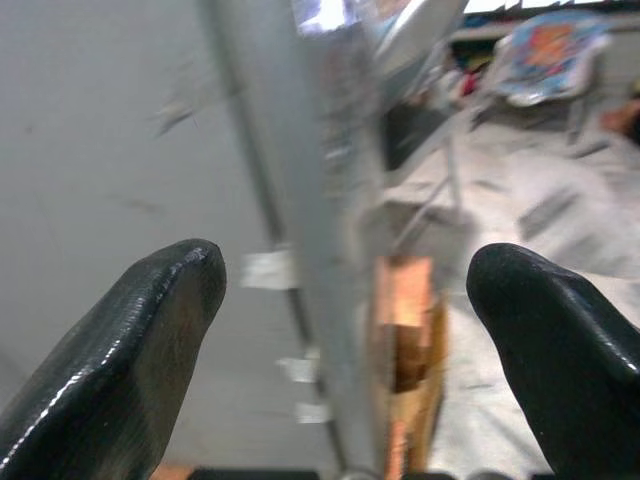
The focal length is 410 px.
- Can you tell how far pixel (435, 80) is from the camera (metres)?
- 1.077m
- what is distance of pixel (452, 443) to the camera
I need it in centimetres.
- 80.4cm
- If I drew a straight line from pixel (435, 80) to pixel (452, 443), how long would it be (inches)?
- 34.3in
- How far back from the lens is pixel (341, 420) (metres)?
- 0.426m
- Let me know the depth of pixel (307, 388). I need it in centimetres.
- 38.8cm
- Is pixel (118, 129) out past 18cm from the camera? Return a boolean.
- true
